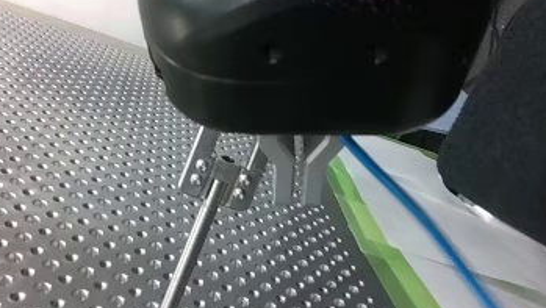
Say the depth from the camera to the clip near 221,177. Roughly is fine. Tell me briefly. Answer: Close to 20 cm.
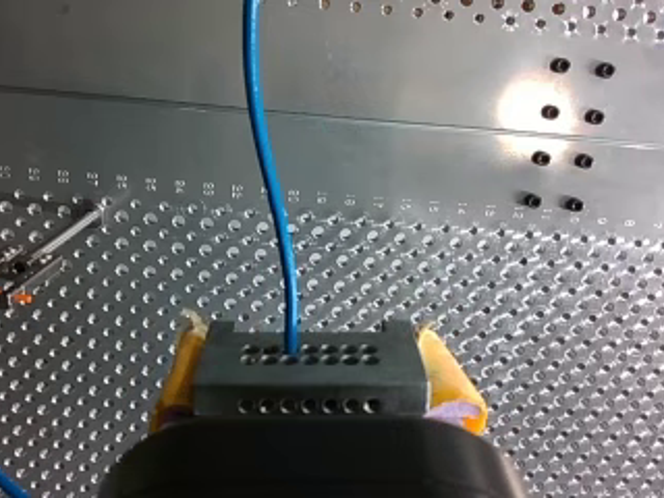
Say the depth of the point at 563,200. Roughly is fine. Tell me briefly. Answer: Close to 45 cm.
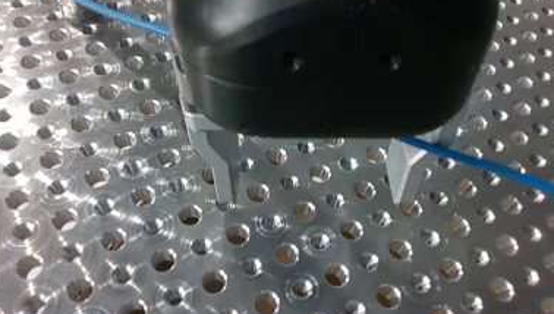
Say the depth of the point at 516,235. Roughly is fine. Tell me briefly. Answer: Close to 18 cm.
